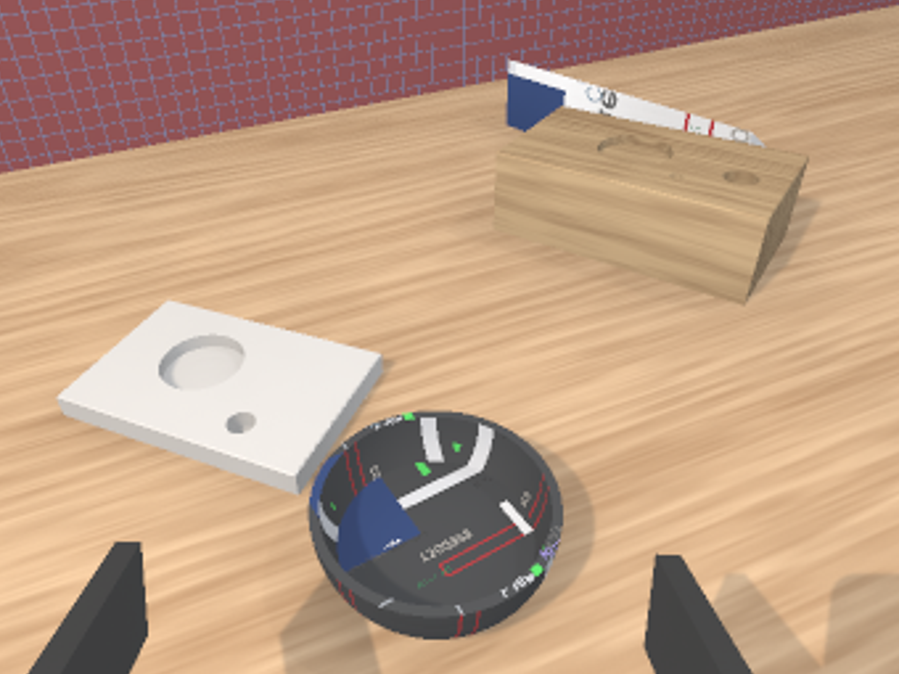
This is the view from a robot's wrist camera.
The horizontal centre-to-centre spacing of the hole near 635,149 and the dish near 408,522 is 7.4 inches.
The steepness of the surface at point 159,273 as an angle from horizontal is 0 degrees.
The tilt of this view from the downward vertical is 51 degrees.
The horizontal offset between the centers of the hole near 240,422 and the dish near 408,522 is 2.8 inches.
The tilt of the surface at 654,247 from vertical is 0 degrees.
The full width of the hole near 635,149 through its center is 1.2 inches.
